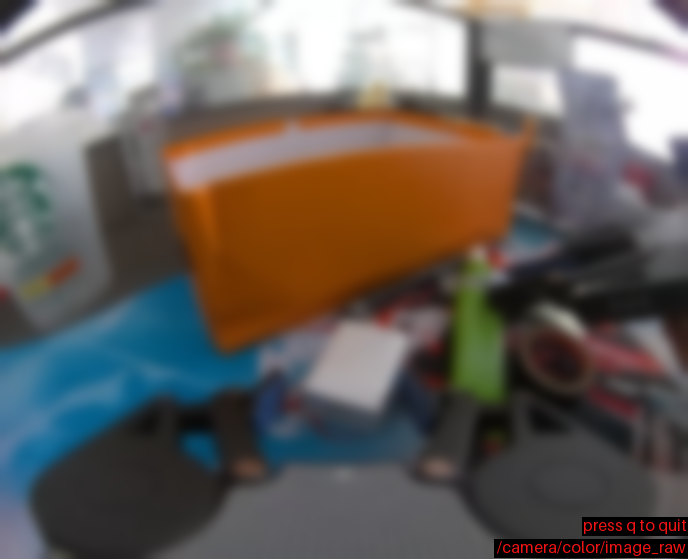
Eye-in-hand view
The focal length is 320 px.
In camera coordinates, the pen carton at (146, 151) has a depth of 32.6 centimeters.
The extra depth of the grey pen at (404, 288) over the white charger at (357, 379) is 8.7 centimeters.
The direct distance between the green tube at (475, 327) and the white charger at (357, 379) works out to 8.3 centimeters.
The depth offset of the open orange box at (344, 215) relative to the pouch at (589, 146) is -10.7 centimeters.
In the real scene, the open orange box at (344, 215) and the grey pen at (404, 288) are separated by 7.6 centimeters, point to point.
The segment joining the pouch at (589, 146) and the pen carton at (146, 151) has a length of 56.2 centimeters.
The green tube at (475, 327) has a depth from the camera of 17.6 centimeters.
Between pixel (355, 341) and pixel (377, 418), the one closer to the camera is pixel (377, 418).
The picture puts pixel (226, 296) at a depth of 16.1 centimeters.
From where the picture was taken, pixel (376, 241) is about 19.5 centimeters away.
